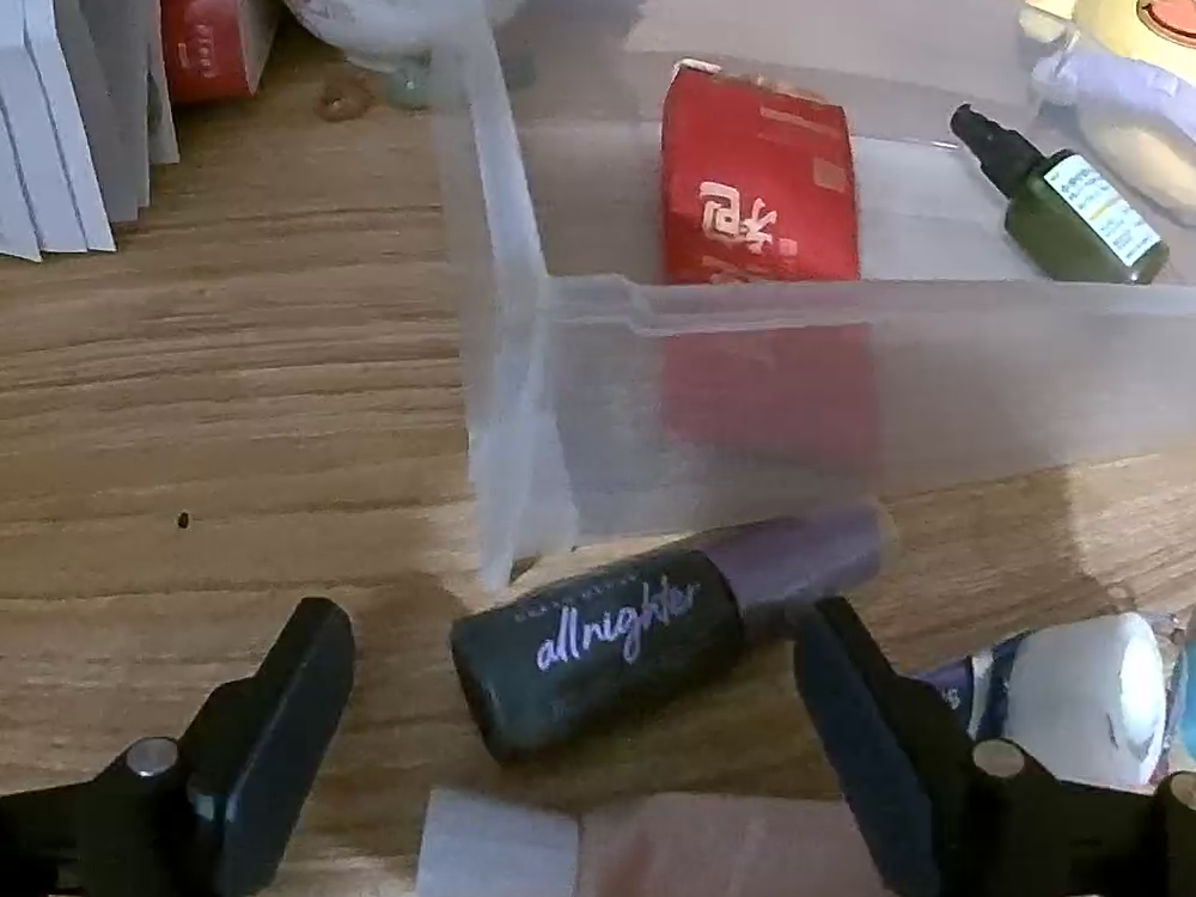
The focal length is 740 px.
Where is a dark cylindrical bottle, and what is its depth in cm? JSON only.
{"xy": [597, 647], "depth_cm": 10.9}
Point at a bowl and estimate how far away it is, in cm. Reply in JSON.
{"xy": [378, 16], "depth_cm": 19.7}
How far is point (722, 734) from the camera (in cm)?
12.7
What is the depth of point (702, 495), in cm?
13.6
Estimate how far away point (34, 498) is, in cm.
13.3
